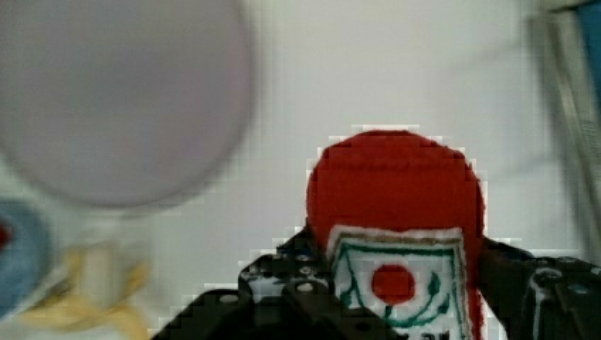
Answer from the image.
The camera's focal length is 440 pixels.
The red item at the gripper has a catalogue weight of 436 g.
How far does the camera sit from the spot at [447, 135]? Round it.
roughly 0.40 meters

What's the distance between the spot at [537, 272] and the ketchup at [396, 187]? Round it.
roughly 0.05 meters

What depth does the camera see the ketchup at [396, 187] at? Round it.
roughly 0.15 meters

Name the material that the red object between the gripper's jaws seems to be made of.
Stitched fabric or felt

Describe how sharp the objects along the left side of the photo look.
Blurry and out of focus

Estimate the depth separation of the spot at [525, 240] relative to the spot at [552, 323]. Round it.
roughly 0.28 meters

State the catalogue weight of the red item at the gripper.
Its catalogue weight is 436 g.

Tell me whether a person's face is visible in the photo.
No, there is no face visible in the photo.

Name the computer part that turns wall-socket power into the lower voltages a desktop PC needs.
The power supply unit

